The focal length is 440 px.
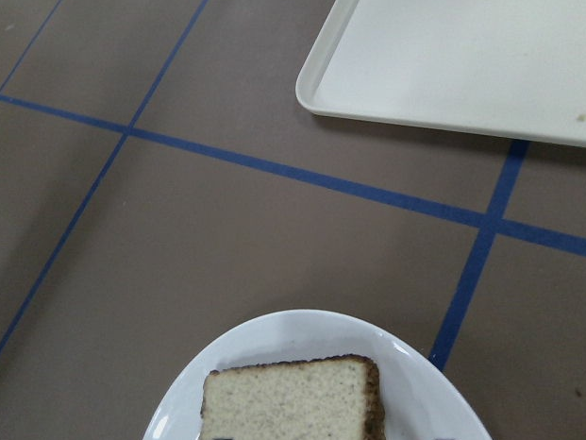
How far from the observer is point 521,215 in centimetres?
25.2

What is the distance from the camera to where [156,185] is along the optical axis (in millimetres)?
415

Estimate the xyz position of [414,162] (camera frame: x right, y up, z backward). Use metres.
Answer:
(0.083, 0.039, -0.297)

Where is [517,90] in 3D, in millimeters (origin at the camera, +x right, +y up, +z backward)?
(147, 85, -283)

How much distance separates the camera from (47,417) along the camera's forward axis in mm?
360

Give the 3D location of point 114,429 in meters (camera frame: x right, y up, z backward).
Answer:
(-0.132, -0.155, -0.324)

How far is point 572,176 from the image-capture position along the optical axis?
247mm

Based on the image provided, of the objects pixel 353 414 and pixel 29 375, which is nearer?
pixel 353 414

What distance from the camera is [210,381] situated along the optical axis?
0.254 metres

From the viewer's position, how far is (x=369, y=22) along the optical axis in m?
0.372

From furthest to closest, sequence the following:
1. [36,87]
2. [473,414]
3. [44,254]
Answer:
[36,87] → [44,254] → [473,414]

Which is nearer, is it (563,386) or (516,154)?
(563,386)

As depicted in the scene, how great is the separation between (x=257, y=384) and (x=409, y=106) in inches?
8.54

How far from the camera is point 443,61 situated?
1.047 ft

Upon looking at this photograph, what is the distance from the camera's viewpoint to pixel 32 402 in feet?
1.232

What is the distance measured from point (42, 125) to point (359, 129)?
1.494 ft

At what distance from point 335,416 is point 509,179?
0.171 metres

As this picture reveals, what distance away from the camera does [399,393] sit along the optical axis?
8.70 inches

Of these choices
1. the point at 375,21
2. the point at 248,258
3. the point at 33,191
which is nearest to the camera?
the point at 248,258

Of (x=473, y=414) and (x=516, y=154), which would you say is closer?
(x=473, y=414)

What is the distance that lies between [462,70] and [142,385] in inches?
12.99

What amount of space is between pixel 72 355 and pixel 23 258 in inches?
6.18

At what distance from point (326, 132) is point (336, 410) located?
0.209 meters
